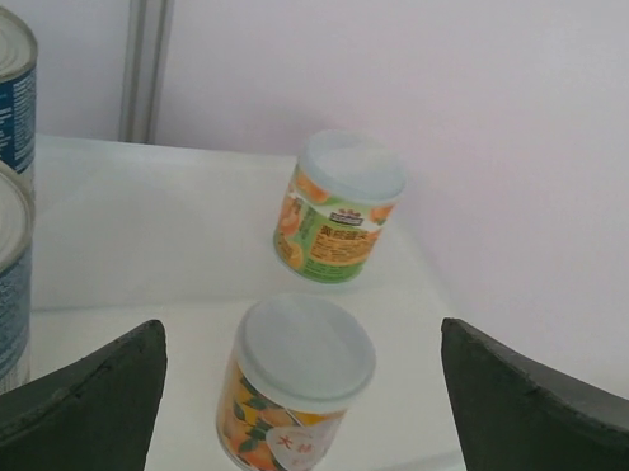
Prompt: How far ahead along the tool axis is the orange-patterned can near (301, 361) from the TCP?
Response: 30 millimetres

